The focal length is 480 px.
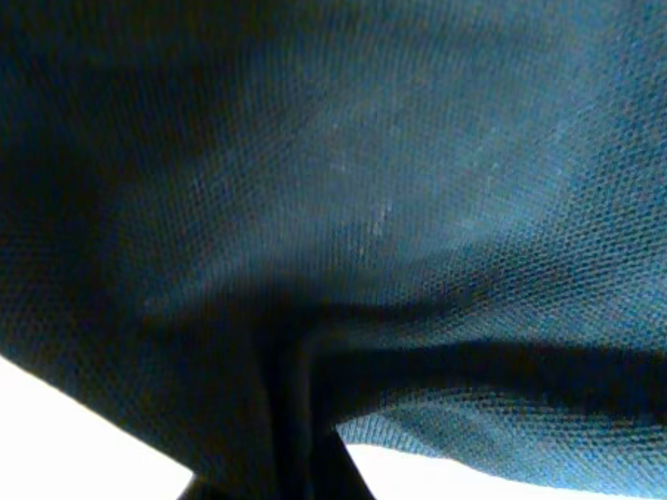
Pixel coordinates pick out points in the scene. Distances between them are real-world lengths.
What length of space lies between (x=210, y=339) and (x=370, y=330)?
0.095ft

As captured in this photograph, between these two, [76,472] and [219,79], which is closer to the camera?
[219,79]

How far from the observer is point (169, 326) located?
0.078 m

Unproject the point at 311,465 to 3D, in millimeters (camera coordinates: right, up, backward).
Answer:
(-3, -30, -66)

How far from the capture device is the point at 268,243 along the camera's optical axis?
0.255ft

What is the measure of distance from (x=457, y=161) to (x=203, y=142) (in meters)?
0.038

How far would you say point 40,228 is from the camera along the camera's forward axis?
6.4cm

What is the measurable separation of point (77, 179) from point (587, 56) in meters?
0.072

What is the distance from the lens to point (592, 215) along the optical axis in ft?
0.252

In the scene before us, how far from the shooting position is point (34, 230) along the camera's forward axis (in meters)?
0.063

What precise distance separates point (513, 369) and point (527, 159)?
0.124ft

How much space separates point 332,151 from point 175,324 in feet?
0.126

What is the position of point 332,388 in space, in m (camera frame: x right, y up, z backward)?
(0.000, -0.026, -0.090)

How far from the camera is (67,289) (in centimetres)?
6.6

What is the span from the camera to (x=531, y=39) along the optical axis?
6.6 centimetres

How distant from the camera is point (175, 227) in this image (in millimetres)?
73

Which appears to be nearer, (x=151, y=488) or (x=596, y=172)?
(x=596, y=172)

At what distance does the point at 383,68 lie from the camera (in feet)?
0.217

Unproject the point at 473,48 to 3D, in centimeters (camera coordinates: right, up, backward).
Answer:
(1.8, 2.7, -6.6)

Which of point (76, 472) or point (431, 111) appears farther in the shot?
point (76, 472)
